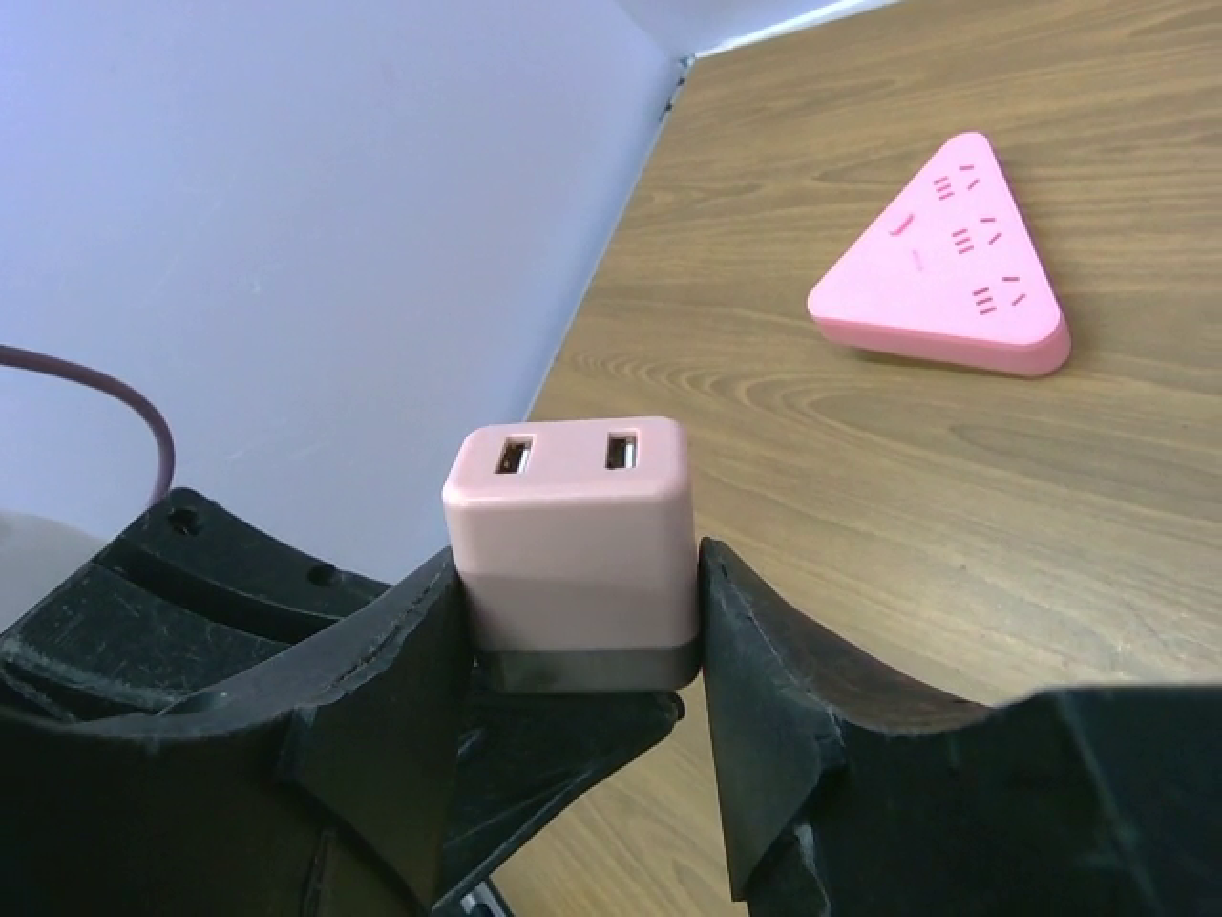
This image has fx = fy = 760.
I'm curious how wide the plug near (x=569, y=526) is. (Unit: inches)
about 1.5 in

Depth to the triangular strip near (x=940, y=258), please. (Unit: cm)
about 39.1 cm

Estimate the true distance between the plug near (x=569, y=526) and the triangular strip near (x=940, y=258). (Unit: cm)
about 34.6 cm

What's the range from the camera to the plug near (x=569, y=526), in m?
about 0.118 m

